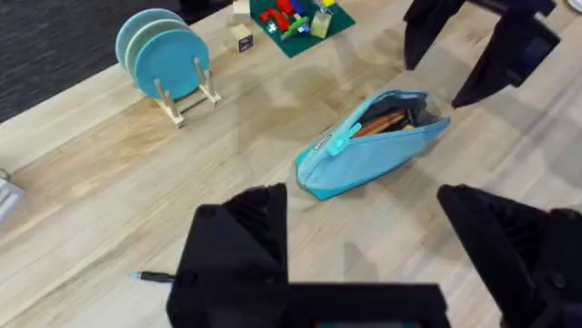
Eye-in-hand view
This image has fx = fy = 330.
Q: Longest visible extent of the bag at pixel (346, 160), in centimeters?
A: Lengthwise, the bag at pixel (346, 160) comes in at around 23.1 centimeters.
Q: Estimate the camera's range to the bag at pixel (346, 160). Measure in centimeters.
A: The z-distance from the camera to the bag at pixel (346, 160) is 43.3 centimeters.
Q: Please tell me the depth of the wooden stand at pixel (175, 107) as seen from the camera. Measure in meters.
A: The range from the camera to the wooden stand at pixel (175, 107) is 0.495 meters.
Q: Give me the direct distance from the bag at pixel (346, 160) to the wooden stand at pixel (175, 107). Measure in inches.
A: Going straight from the bag at pixel (346, 160) to the wooden stand at pixel (175, 107) covers 10.5 inches.
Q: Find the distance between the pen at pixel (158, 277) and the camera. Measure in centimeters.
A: Looking through the camera, the pen at pixel (158, 277) is about 42.4 centimeters away.
